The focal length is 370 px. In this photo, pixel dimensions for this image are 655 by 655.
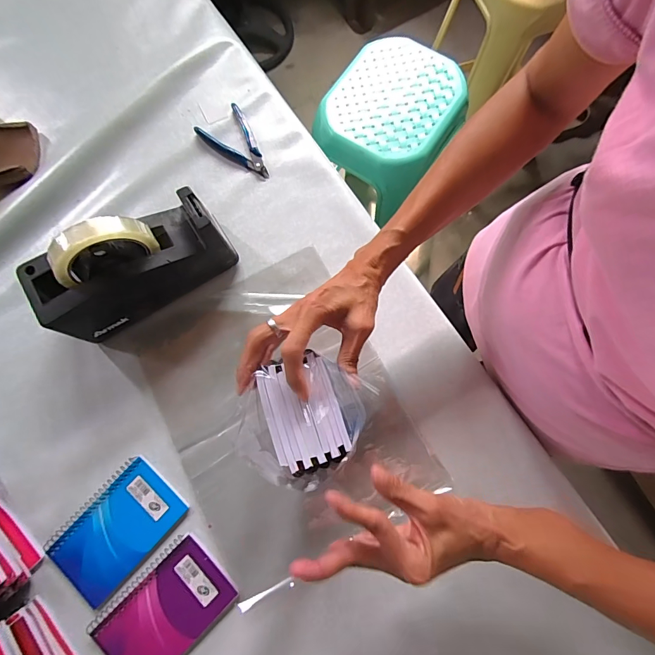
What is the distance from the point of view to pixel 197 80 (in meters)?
0.55

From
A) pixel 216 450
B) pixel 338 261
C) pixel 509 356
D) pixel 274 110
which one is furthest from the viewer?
pixel 274 110

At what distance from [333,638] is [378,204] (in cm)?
77.0

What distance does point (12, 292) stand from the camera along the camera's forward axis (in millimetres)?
484

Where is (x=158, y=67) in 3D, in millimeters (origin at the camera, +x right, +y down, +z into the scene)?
(-255, -392, 562)

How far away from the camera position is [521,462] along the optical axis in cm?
41.4

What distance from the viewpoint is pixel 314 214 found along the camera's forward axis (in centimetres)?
49.8

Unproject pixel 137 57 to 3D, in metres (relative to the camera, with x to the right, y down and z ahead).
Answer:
(-0.292, -0.416, 0.574)

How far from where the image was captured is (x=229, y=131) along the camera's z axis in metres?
0.53

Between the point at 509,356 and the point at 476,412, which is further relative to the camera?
the point at 476,412

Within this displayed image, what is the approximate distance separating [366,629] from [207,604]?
16.8 centimetres

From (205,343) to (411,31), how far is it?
6.539ft

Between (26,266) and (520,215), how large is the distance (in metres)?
0.51

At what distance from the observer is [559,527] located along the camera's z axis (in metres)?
0.28

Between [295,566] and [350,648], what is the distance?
199 millimetres

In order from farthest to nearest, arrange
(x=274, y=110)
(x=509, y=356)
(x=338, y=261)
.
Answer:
(x=274, y=110), (x=338, y=261), (x=509, y=356)

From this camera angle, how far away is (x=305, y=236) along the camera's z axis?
0.49 m

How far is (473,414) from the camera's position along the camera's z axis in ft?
1.43

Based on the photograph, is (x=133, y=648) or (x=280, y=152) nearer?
(x=133, y=648)

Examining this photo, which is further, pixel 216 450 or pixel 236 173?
pixel 236 173

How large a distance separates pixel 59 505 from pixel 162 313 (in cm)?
23.8

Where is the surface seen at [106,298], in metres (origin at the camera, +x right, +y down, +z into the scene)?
(-0.233, -0.031, 0.395)

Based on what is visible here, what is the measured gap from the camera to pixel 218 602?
0.39 m
